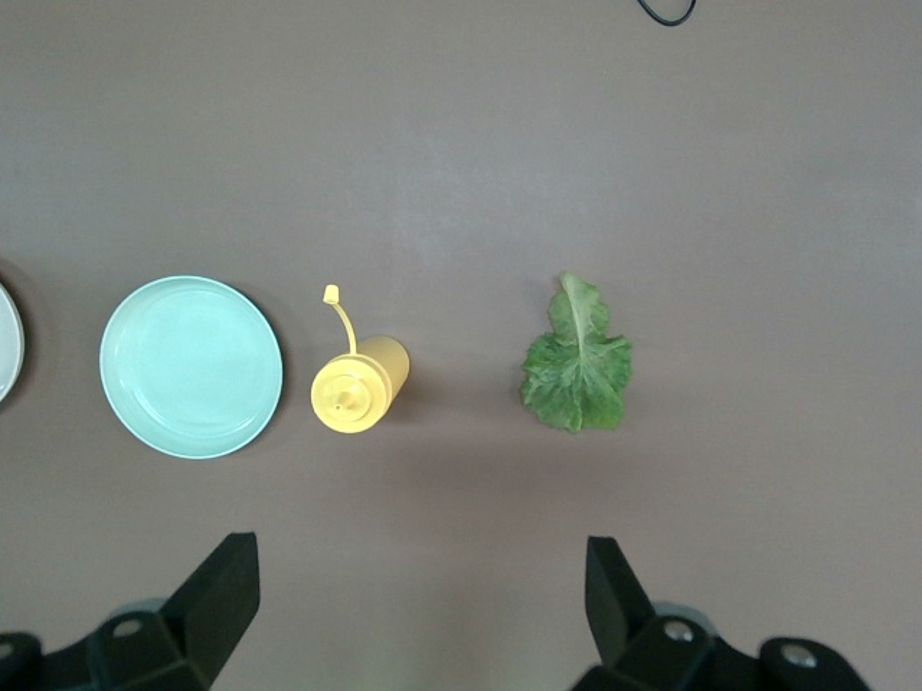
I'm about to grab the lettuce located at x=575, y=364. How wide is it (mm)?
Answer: Close to 107mm.
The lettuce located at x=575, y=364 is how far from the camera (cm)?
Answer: 58.8cm, roughly.
